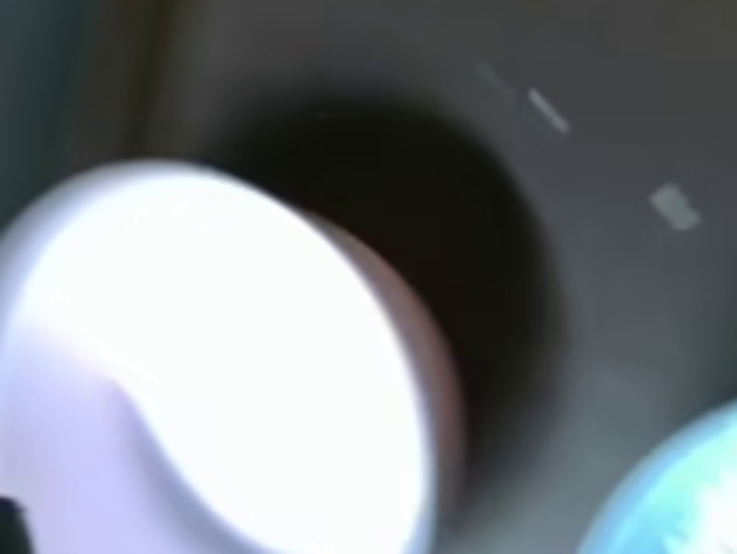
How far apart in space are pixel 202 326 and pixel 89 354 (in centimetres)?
3.3

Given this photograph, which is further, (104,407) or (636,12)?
(104,407)

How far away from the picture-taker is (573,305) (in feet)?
0.854

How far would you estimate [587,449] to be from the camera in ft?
0.858

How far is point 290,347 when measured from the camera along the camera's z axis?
0.944ft

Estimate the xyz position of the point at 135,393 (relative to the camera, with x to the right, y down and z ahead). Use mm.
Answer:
(-61, 30, 312)

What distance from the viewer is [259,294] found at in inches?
11.30

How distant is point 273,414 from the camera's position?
0.962 feet

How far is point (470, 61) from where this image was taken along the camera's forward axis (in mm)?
266

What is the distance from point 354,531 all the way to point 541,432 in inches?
2.15

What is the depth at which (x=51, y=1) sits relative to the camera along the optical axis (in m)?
0.301

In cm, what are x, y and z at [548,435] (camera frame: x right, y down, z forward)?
(4.2, 3.6, 26.6)

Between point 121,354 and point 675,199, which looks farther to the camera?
point 121,354

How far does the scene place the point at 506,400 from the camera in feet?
0.884

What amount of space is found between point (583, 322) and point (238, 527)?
106mm

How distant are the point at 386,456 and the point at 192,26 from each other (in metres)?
0.122

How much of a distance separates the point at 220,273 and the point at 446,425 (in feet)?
0.237

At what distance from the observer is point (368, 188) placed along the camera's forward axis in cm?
28.1

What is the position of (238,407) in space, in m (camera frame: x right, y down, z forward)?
(-0.033, 0.033, 0.298)

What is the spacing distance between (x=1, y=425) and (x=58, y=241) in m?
0.050
